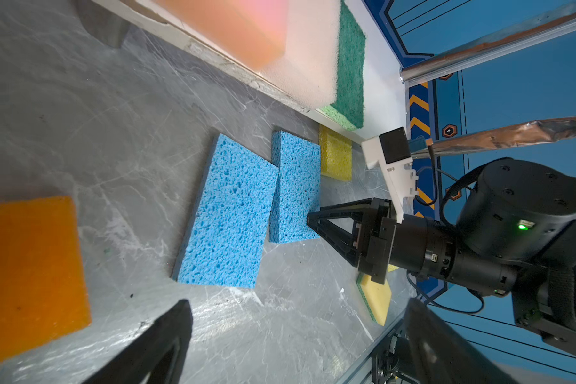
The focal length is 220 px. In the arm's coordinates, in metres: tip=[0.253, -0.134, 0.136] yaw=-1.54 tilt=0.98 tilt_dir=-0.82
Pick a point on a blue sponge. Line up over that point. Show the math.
Blue sponge: pixel (220, 252)
Going straight down, the gripper lands at: (189, 270)
Gap right in the image ~ 0.026 m
Gap up in the image ~ 0.009 m
Image right, in the arm's axes = (cos(yaw), sin(yaw)) = (cos(-1.54), sin(-1.54)) = (0.031, -1.000)
Image up, in the arm's axes = (-sin(yaw), cos(yaw)) = (1.000, 0.031)
Move = gap right * image right + gap up * image up = 0.026 * (0.031, -1.000) + 0.009 * (1.000, 0.031) = (0.010, -0.026) m
Target = tip + move = (0.253, -0.134) + (0.010, -0.026) = (0.263, -0.160) m
Distance to move = sqrt(0.010**2 + (-0.026)**2) = 0.028 m
Already lined up (within 0.02 m)? 0.028 >= 0.02, so no
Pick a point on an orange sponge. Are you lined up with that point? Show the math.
Orange sponge: pixel (43, 291)
Going straight down, the gripper lands at: (189, 270)
Gap right in the image ~ -0.073 m
Gap up in the image ~ 0.003 m
Image right, in the arm's axes = (cos(yaw), sin(yaw)) = (cos(-1.54), sin(-1.54)) = (0.031, -1.000)
Image up, in the arm's axes = (-sin(yaw), cos(yaw)) = (1.000, 0.031)
Move = gap right * image right + gap up * image up = -0.073 * (0.031, -1.000) + 0.003 * (1.000, 0.031) = (0.001, 0.073) m
Target = tip + move = (0.253, -0.134) + (0.001, 0.073) = (0.254, -0.061) m
Distance to move = sqrt(0.001**2 + 0.073**2) = 0.073 m
Lined up (within 0.02 m)? 0.073 >= 0.02, so no
